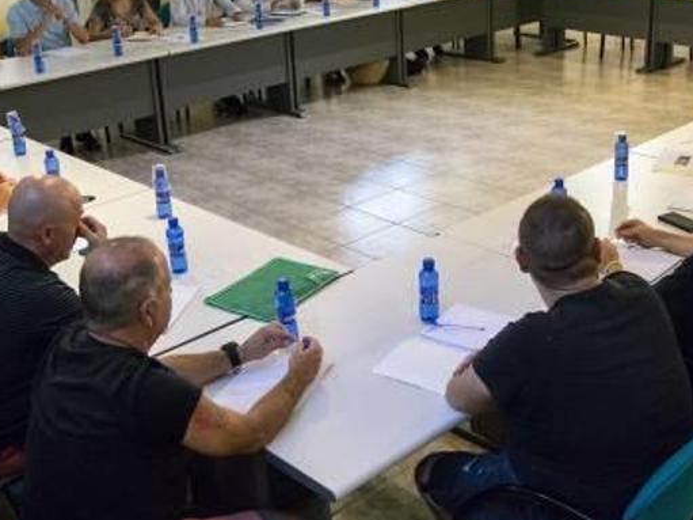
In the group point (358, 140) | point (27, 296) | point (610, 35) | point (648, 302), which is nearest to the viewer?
point (648, 302)

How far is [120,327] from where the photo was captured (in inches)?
83.7

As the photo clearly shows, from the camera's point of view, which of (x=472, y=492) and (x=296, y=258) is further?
(x=296, y=258)

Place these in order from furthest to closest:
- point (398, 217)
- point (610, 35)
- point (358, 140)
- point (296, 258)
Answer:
1. point (610, 35)
2. point (358, 140)
3. point (398, 217)
4. point (296, 258)

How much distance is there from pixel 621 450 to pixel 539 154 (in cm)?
469

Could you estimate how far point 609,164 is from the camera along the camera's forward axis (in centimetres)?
417

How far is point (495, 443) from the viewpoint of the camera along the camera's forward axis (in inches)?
133

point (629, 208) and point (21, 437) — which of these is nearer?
point (21, 437)

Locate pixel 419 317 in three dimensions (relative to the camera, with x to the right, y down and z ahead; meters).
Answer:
(0.22, 0.17, 2.94)

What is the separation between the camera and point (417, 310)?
2.99 m

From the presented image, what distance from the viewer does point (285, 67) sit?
7.68 metres

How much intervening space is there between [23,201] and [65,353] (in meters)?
0.70

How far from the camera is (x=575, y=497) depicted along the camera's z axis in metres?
2.17

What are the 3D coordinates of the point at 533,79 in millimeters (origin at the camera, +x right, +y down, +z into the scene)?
(1657, -1597, 8484)

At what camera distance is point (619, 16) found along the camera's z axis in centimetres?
866

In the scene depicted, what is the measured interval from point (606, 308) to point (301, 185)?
14.2 feet

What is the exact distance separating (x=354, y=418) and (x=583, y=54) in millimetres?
7638

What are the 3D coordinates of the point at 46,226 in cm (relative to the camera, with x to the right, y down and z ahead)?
(-81, -9, 267)

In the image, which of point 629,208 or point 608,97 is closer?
point 629,208

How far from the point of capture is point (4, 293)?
2.58m

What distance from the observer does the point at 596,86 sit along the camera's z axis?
26.8ft

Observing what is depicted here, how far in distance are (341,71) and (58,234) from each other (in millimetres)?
6127

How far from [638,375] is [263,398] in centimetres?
90
